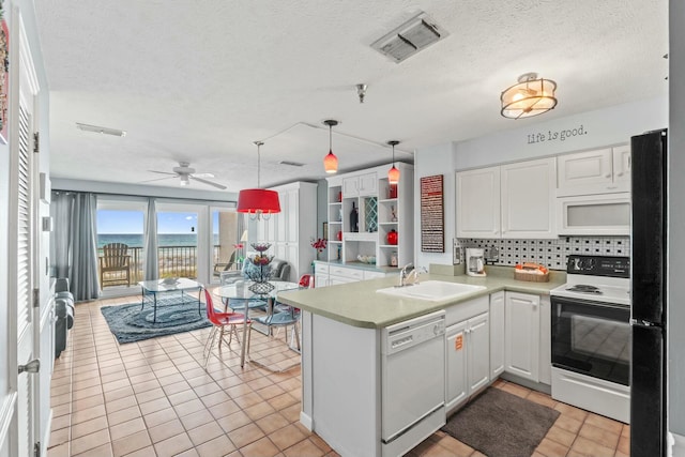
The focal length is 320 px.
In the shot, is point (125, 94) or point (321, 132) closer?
point (125, 94)

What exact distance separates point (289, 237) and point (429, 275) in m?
3.41

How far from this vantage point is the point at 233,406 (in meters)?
2.54

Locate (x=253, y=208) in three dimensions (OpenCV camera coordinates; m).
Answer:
(-0.91, -0.21, 3.30)

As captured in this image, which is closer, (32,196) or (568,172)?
(32,196)

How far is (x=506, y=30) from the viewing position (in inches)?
65.6

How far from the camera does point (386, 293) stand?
8.32 feet

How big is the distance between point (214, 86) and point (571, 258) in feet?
10.9

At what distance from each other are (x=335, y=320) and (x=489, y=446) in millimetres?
1281

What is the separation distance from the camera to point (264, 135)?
3484mm

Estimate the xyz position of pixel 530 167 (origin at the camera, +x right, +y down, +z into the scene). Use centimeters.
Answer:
(182, -59, 314)

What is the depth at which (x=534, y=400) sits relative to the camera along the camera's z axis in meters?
2.61

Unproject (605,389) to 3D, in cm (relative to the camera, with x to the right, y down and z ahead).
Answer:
(193, 118, 237)

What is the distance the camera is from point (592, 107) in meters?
2.69

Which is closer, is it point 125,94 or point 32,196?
point 32,196

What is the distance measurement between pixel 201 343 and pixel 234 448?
2240mm

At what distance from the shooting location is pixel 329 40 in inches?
68.8

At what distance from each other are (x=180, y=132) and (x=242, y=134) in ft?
2.05

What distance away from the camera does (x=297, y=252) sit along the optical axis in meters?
6.19

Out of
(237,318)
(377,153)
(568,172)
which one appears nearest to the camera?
(568,172)

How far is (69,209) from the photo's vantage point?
6.17 metres

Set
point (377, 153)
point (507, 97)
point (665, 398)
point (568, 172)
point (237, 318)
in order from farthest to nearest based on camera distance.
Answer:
1. point (377, 153)
2. point (237, 318)
3. point (568, 172)
4. point (507, 97)
5. point (665, 398)

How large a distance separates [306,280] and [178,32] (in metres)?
3.00
